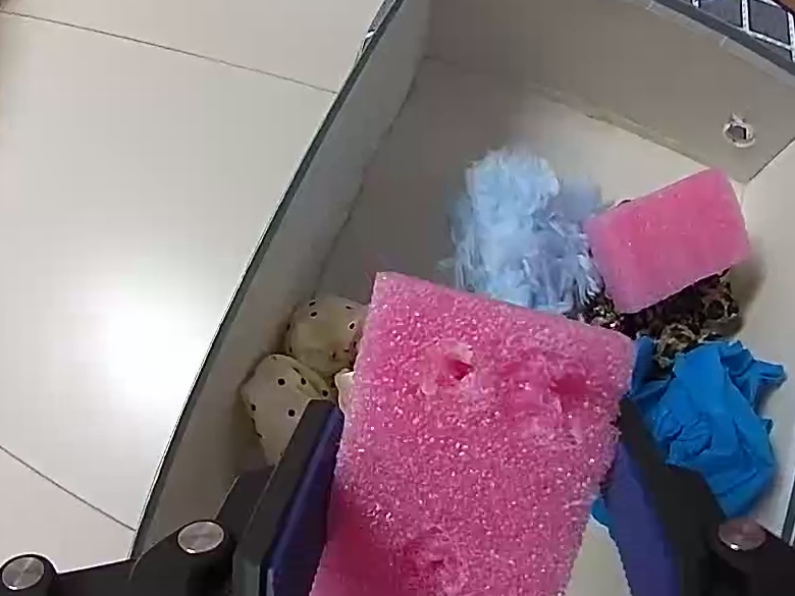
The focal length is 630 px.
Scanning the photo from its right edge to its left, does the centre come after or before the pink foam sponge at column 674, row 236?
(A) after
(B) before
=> A
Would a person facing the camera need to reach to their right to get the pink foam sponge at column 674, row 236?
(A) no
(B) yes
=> A
